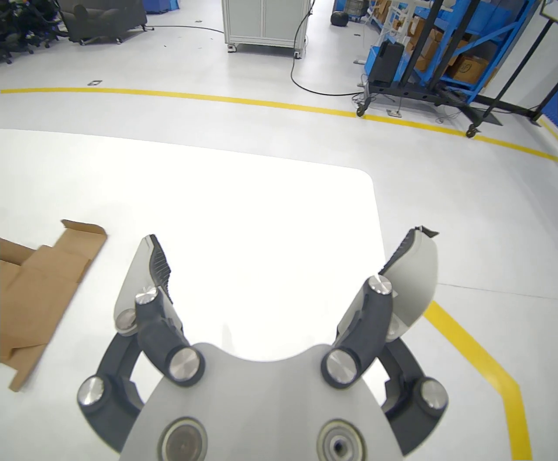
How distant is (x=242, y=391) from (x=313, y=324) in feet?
0.789

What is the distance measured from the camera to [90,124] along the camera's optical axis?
1.553 m

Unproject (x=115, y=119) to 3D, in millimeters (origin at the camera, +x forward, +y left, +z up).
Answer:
(1597, 1194, 813)

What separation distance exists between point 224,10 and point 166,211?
3024 millimetres

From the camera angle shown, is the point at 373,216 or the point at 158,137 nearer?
the point at 373,216

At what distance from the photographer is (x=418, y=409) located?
60mm

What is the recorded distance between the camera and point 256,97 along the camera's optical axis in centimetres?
184.2

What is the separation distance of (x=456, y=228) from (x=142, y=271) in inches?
58.39

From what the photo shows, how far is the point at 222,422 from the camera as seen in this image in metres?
0.047

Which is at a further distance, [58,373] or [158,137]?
[158,137]

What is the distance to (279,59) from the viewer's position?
2.416 meters

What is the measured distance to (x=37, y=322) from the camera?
24.7 cm

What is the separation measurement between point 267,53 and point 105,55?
1.989m

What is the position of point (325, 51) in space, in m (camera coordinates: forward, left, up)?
(2.662, -0.791, 2.299)

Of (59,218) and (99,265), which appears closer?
(99,265)

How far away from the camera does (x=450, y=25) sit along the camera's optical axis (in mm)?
1470

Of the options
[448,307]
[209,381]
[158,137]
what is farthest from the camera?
[158,137]

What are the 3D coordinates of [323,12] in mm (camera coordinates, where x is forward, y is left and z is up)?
(4171, -1238, 4534)

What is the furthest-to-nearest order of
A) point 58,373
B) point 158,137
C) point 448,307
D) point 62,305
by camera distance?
point 158,137, point 448,307, point 62,305, point 58,373

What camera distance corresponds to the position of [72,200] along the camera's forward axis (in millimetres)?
362

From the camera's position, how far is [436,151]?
1.473m

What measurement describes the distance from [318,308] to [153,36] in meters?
4.183

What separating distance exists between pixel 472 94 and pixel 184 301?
312.9cm
